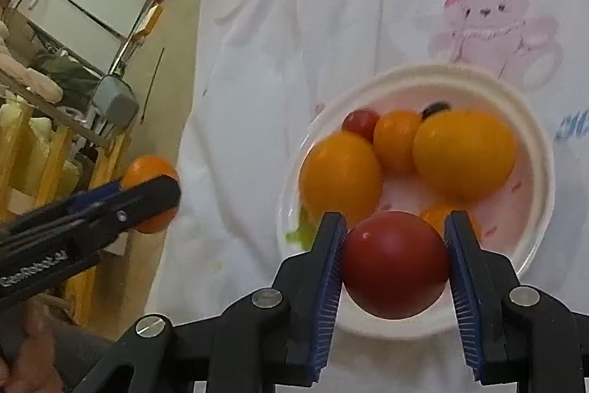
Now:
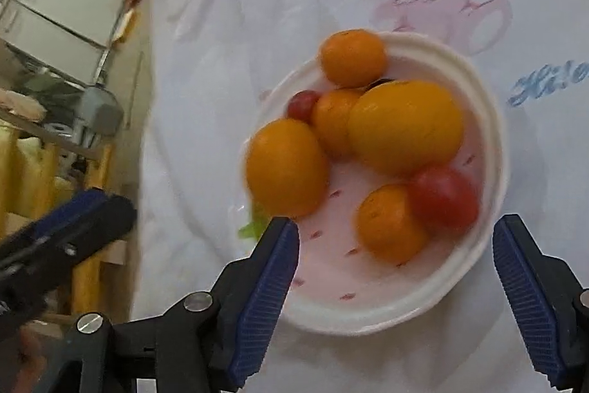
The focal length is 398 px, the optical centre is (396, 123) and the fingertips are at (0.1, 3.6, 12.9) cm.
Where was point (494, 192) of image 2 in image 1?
[539, 217]
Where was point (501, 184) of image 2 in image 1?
[546, 211]
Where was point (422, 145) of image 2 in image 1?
[480, 170]
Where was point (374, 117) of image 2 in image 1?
[438, 141]
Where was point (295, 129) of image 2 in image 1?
[356, 143]
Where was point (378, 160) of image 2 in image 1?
[437, 180]
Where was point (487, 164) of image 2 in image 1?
[535, 192]
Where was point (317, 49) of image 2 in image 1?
[374, 70]
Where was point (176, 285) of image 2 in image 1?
[211, 281]
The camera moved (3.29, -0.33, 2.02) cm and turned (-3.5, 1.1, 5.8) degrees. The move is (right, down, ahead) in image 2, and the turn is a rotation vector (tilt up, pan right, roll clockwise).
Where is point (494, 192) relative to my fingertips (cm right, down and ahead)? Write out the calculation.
Same point in image 1: (539, 217)
Lens distortion: too large to triangulate
Depth by eye: about 19.3 cm
Right of the camera: about 4.9 cm
Down from the camera: about 3.5 cm
Offset = (right, down, depth) - fingertips = (4.9, 3.5, 19.3) - (0.1, 3.6, 12.9) = (4.8, -0.1, 6.4) cm
Between the fingers? no
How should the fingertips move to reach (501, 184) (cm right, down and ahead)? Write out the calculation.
Same point in image 1: (546, 211)
Lens distortion: too large to triangulate
Depth by eye: about 19.1 cm
Right of the camera: about 5.2 cm
Down from the camera: about 3.0 cm
Offset = (right, down, depth) - fingertips = (5.2, 3.0, 19.1) - (0.1, 3.6, 12.9) = (5.1, -0.6, 6.2) cm
Between the fingers? no
